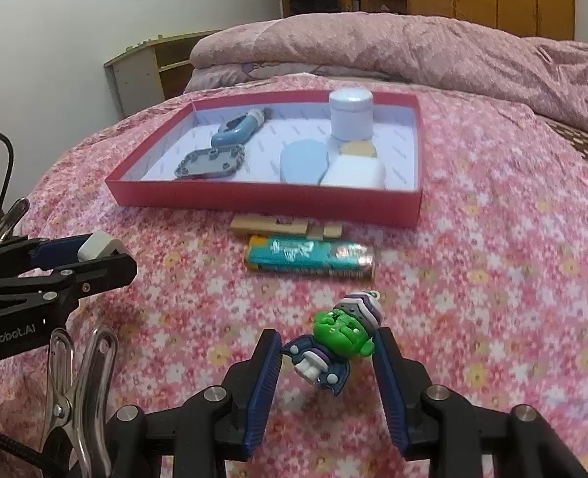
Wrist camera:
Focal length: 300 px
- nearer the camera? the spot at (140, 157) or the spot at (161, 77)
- The spot at (140, 157).
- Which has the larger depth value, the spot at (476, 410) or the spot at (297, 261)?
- The spot at (297, 261).
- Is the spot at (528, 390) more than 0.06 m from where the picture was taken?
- Yes.
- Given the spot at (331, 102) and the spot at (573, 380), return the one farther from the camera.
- The spot at (331, 102).
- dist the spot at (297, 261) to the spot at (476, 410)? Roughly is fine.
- 0.13 m.
